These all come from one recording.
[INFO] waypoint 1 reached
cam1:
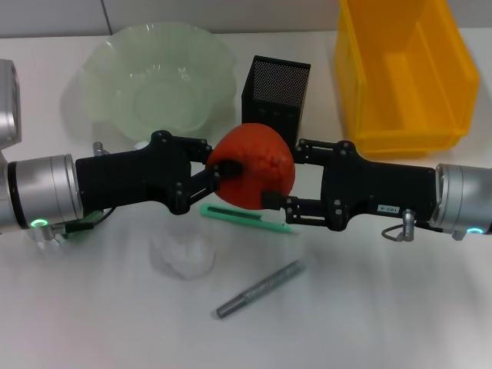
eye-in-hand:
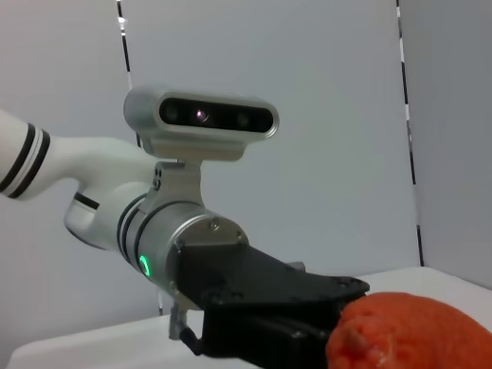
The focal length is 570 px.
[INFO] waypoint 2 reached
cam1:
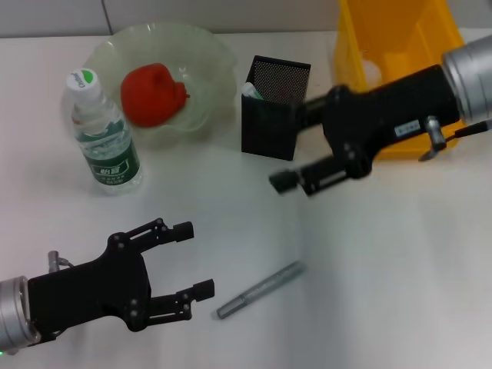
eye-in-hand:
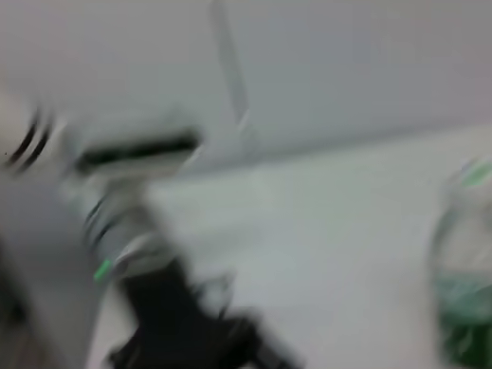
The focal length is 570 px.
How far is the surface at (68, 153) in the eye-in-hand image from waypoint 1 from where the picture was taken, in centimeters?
43.5
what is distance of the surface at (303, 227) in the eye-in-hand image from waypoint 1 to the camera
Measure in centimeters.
85.6
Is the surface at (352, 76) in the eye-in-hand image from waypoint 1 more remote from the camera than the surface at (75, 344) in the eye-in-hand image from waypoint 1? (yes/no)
Yes
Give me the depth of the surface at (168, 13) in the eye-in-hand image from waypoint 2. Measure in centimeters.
75.4
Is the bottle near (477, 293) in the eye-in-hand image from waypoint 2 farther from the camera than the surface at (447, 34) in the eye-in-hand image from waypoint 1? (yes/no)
No
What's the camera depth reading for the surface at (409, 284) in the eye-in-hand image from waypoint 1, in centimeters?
81.2
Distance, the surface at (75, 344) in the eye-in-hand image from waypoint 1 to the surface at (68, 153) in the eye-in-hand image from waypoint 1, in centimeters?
38.4
